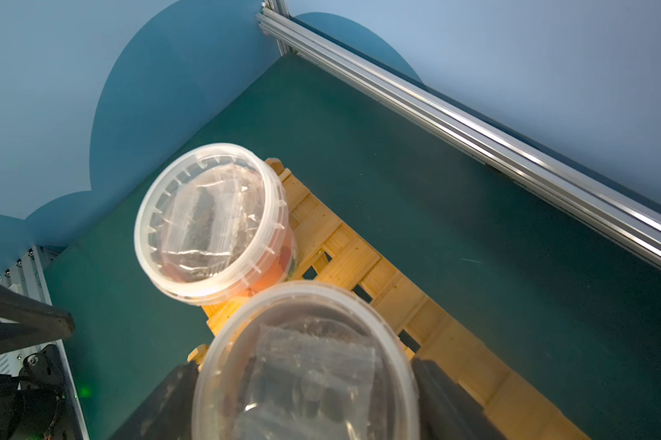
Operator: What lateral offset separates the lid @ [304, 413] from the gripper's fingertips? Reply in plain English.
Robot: Roughly 2 millimeters to the right.
